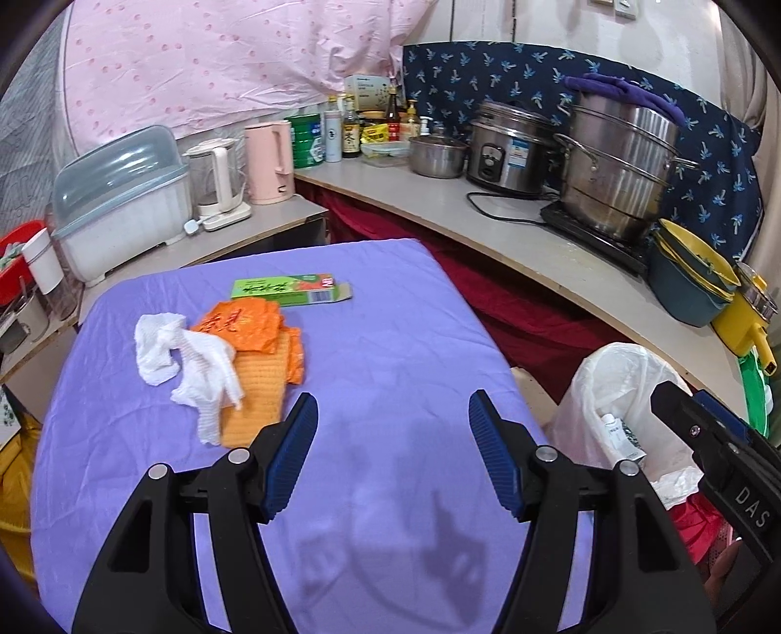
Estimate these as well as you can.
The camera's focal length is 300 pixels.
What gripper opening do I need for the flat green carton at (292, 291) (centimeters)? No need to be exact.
4

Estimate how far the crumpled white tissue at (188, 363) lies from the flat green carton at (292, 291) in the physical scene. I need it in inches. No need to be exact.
7

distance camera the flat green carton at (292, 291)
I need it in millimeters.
391

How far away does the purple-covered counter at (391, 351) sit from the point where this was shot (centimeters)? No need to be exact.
36

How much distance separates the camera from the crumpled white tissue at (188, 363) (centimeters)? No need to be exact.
28

